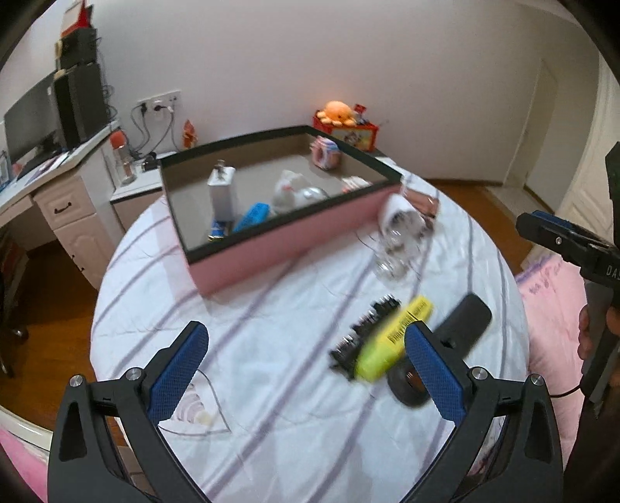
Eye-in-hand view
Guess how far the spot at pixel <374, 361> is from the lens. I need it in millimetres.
The camera is 163mm from the spot at pixel <374, 361>.
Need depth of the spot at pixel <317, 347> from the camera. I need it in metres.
About 0.181m from the camera.
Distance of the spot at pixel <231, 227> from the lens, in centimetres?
I'd say 26.2cm.
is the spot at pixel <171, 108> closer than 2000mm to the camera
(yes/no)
yes
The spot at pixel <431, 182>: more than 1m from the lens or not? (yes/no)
yes
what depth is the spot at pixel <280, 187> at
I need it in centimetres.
25.8cm or so.
